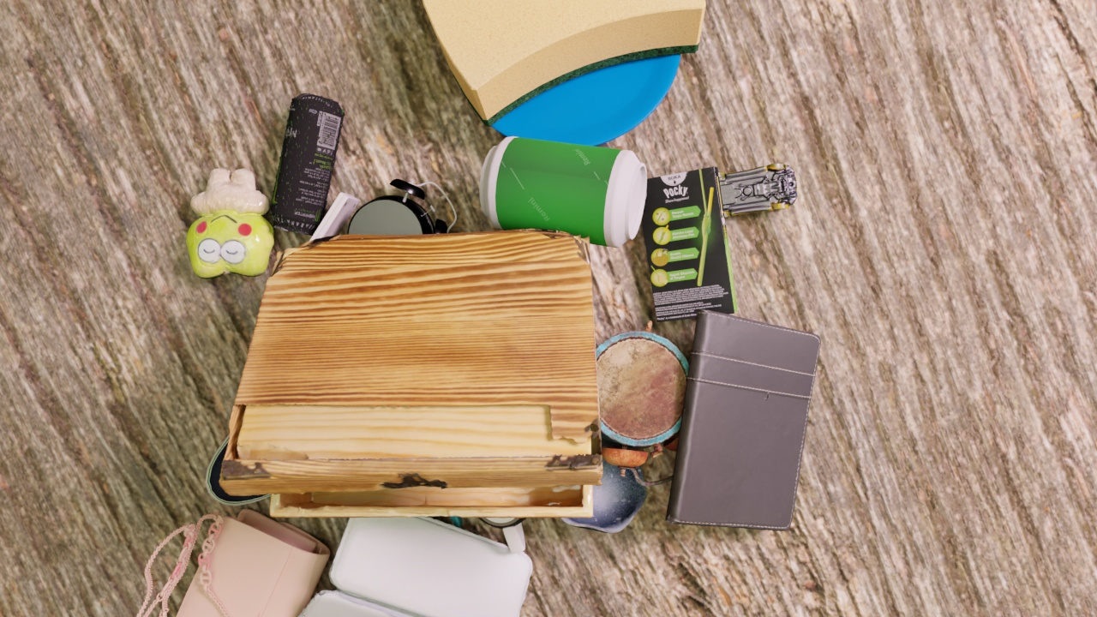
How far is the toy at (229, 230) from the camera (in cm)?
80.6
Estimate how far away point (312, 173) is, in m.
0.769
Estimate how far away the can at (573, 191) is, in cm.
72.3
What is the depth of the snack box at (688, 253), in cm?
80.6
